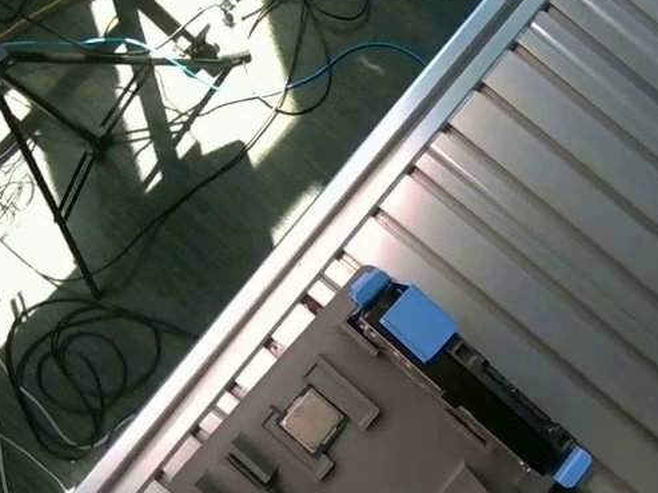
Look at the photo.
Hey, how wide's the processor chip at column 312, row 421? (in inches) roughly 1.3in
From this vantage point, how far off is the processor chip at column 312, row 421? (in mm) roughly 355mm
